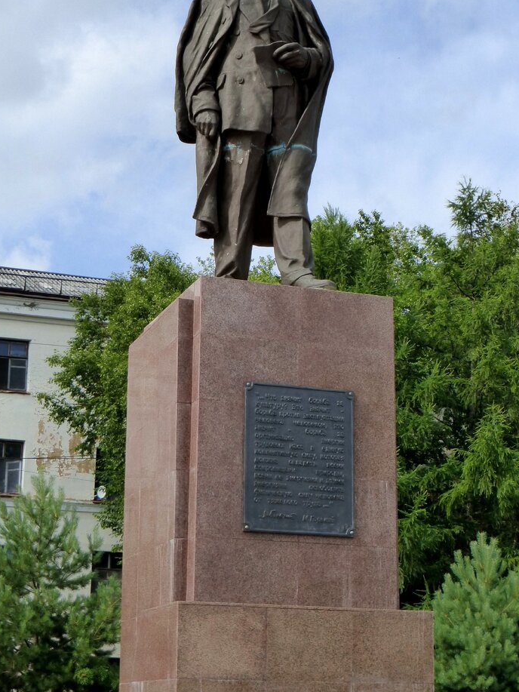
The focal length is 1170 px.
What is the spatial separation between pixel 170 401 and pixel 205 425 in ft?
1.31

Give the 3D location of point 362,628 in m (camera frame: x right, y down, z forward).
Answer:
(0.63, 1.73, 7.16)

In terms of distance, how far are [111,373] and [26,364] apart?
740cm

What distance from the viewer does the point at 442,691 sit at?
14135 millimetres

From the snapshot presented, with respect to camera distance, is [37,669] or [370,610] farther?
[37,669]

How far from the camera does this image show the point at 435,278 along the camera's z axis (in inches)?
945

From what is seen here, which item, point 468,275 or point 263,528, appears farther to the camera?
point 468,275

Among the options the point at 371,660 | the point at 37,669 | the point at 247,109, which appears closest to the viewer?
the point at 371,660

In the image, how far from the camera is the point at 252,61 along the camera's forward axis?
8.60 meters

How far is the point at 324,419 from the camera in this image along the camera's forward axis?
7.66 meters

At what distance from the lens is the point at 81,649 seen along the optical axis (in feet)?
60.5

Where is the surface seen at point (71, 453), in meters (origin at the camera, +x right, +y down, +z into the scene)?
(-4.96, 2.84, 30.81)

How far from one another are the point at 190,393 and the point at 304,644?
68.4 inches

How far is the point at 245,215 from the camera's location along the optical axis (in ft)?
28.1

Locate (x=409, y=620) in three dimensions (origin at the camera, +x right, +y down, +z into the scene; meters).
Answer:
(0.93, 1.70, 7.27)

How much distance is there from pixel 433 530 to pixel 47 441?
44.4ft

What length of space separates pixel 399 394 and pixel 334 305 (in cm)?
1416

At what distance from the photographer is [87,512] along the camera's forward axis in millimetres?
30521

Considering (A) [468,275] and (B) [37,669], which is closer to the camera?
(B) [37,669]

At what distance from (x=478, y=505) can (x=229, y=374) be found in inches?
602

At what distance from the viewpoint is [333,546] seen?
7.45m

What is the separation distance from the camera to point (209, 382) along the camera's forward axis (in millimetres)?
7468

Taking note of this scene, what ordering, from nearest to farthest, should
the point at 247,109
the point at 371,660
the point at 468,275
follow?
1. the point at 371,660
2. the point at 247,109
3. the point at 468,275
